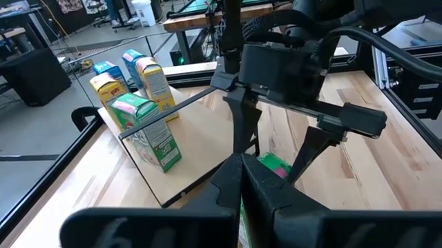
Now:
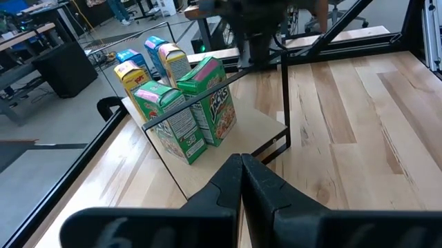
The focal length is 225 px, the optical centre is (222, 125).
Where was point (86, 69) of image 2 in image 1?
[59, 77]
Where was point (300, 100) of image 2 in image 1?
[269, 112]
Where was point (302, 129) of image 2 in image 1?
[270, 139]
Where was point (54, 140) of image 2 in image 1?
[20, 150]
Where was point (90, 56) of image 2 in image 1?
[63, 64]
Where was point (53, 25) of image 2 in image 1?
[23, 30]
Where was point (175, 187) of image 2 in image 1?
[150, 195]
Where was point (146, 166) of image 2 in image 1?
[121, 175]
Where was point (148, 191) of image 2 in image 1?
[124, 199]
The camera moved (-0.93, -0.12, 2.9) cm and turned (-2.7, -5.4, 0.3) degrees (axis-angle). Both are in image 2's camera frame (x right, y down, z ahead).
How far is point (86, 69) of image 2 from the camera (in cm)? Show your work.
Same point in image 1: (59, 77)
Lens distortion: small
Corrected for the turn = (59, 77) rotated by (2.7, 5.4, -0.3) degrees = (88, 70)
Disparity in x = 88 - 86 = 2 px, too small to triangulate
Depth ~ 309.7 cm
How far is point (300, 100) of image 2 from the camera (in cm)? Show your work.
Same point in image 1: (269, 112)
Lens distortion: small
Corrected for the turn = (269, 112) rotated by (2.7, 5.4, -0.3) degrees = (292, 101)
Disparity in x = 292 - 300 = -8 px, too small to triangulate
Depth ~ 49.5 cm
